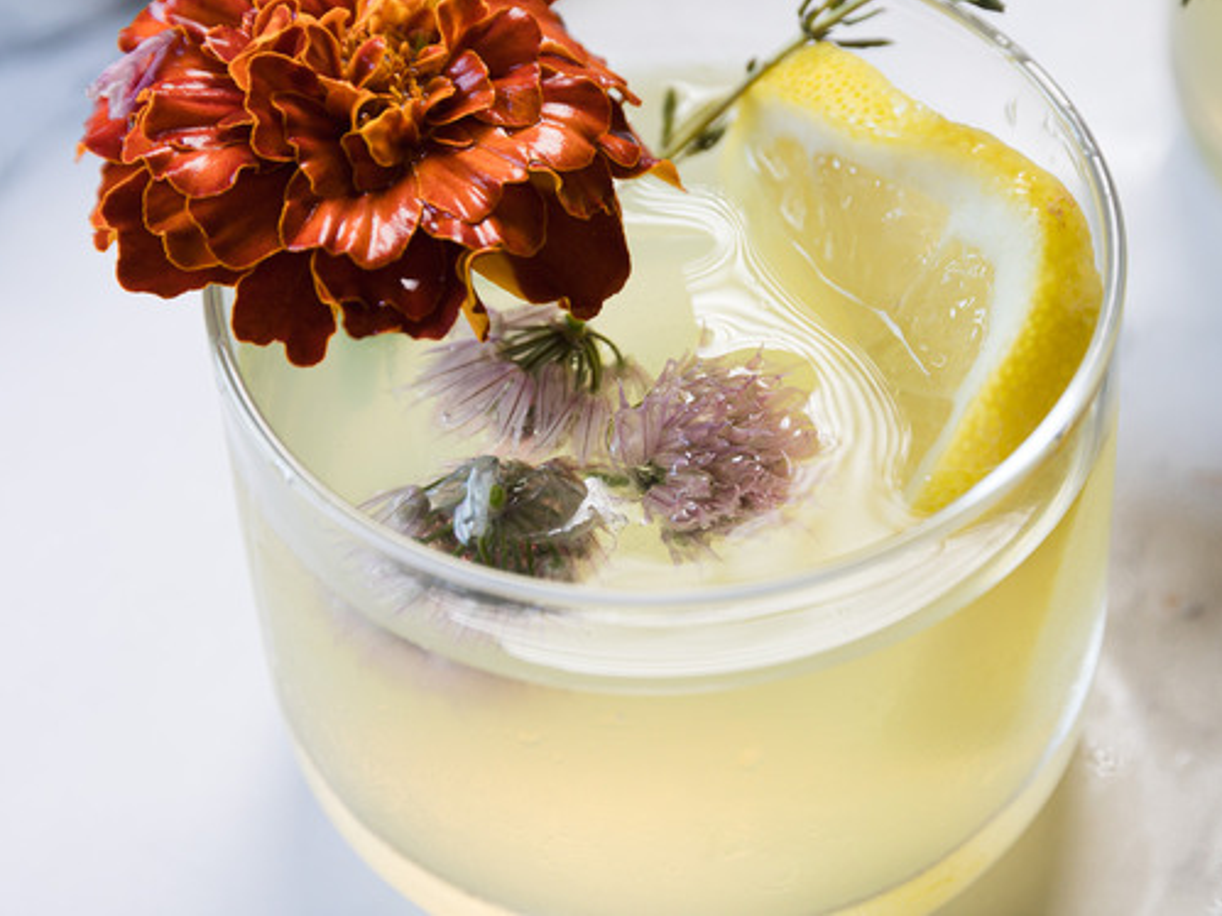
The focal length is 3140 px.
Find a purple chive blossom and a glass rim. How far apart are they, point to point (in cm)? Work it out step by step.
Purple chive blossom: pixel (505, 515), depth ≈ 28.4 cm
Glass rim: pixel (850, 559), depth ≈ 26.4 cm
Gap in the image plane ≈ 3.1 cm
Depth gap = 28.4 - 26.4 = 2.0 cm
Straight-line distance = √(gap in the image plane² + depth gap²) = √(3.1² + 2.0²) = 3.7 cm
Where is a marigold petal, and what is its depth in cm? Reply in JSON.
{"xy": [564, 263], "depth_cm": 28.0}
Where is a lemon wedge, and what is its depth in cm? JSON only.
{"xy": [922, 255], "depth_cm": 31.2}
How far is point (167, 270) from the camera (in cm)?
27.0
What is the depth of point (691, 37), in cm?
33.4
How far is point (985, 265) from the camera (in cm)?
30.2
